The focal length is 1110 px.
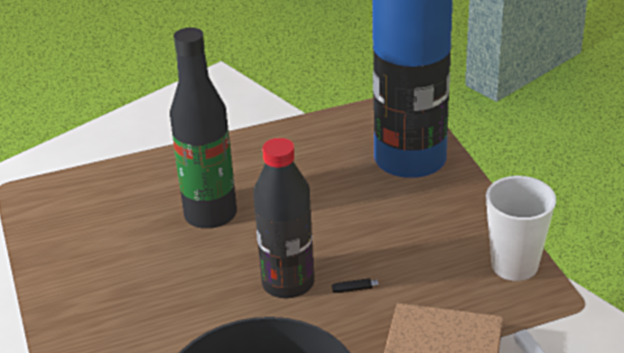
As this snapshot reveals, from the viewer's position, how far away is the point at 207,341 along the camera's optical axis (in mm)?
993

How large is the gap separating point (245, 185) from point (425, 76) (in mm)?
251

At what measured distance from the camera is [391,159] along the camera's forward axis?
1298mm

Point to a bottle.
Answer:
(283, 223)

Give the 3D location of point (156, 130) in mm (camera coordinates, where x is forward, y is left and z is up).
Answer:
(1403, 192, 57)

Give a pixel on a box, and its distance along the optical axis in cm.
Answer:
(439, 344), 105.5 cm

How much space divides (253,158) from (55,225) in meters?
0.24

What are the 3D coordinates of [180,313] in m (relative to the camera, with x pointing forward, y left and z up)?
(1.146, 0.133, -0.139)

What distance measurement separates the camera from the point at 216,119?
1.17 m

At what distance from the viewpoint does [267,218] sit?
1093 mm

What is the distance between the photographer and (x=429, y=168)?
1302 millimetres

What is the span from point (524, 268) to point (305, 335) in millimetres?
274

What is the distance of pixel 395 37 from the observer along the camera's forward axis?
1.19 m

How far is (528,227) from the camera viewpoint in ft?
3.62

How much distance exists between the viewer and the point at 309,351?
1.01 m
